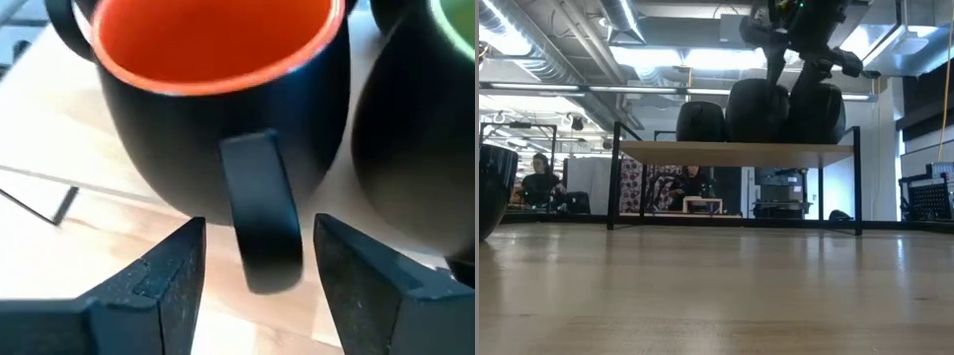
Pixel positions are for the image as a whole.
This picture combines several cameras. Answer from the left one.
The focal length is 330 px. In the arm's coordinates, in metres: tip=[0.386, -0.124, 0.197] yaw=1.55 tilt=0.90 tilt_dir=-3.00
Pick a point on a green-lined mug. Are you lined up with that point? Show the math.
Green-lined mug: at (471, 125)
Spot straight below the gripper: (262, 230)
Error right in the image ≈ 0.063 m
Error up in the image ≈ 0.019 m
Image right, in the arm's axes = (cos(yaw), sin(yaw)) = (cos(1.55), sin(1.55)) = (0.021, 1.000)
Image up, in the arm's axes = (-sin(yaw), cos(yaw)) = (-1.000, 0.021)
Move = error right × image right + error up × image up = 0.063 × (0.021, 1.000) + 0.019 × (-1.000, 0.021) = (-0.018, 0.063) m
Target = tip + move = (0.386, -0.124) + (-0.018, 0.063) = (0.368, -0.061) m
Length of the move = √((-0.018)² + 0.063²) = 0.066 m
Lined up (within 0.02 m)? 0.066 ≥ 0.02, so no
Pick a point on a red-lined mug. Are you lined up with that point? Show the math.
Red-lined mug: at (209, 85)
Spot straight below the gripper: (262, 230)
Error right in the image ≈ -0.009 m
Error up in the image ≈ 0.032 m
Image right, in the arm's axes = (cos(yaw), sin(yaw)) = (cos(1.55), sin(1.55)) = (0.021, 1.000)
Image up, in the arm's axes = (-sin(yaw), cos(yaw)) = (-1.000, 0.021)
Move = error right × image right + error up × image up = -0.009 × (0.021, 1.000) + 0.032 × (-1.000, 0.021) = (-0.032, -0.008) m
Target = tip + move = (0.386, -0.124) + (-0.032, -0.008) = (0.354, -0.132) m
Length of the move = √((-0.032)² + (-0.008)²) = 0.033 m
Lined up (within 0.02 m)? 0.033 ≥ 0.02, so no
